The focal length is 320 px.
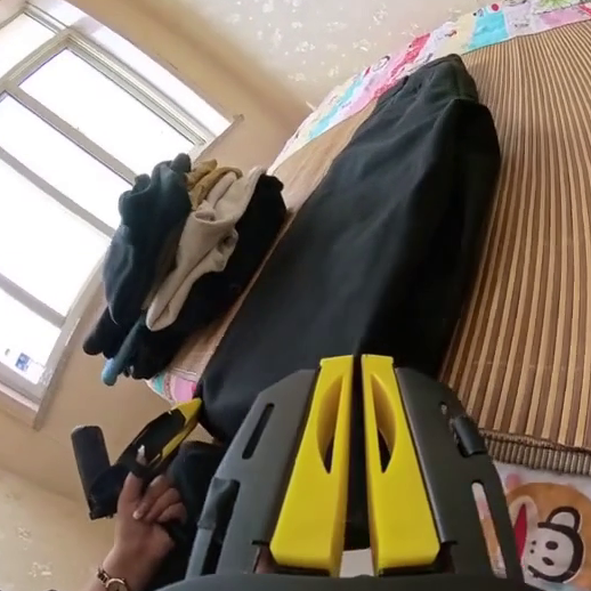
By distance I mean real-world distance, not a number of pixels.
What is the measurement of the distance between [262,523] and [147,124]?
90.40 inches

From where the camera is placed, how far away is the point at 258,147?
192.7 centimetres

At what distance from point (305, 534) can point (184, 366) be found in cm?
61.0

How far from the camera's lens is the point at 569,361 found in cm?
12.6

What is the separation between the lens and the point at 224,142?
1.85 m

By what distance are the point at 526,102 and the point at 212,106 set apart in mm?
1924

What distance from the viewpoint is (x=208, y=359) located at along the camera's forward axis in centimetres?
51.9

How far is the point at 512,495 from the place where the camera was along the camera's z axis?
0.373 ft

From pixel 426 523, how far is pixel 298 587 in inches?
1.21

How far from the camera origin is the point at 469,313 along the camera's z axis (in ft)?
0.64

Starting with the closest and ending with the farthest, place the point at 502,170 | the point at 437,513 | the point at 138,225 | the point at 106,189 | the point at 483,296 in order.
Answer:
the point at 437,513
the point at 483,296
the point at 502,170
the point at 138,225
the point at 106,189

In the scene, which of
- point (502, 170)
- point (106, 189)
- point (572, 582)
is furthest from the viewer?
point (106, 189)

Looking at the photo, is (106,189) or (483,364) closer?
(483,364)

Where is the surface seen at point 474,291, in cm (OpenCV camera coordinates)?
(12.5, -0.7, 20.4)

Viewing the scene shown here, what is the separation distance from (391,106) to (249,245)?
369 millimetres

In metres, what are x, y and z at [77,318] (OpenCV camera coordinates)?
(-1.082, 0.060, 1.409)

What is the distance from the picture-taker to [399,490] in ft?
0.20

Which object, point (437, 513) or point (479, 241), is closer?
point (437, 513)

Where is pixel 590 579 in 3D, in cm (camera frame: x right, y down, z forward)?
(14.1, 13.2, 6.6)

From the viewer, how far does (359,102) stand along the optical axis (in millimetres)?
1000

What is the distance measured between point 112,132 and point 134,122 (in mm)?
154

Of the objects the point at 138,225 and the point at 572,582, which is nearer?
the point at 572,582

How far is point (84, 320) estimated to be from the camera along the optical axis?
1.41 meters
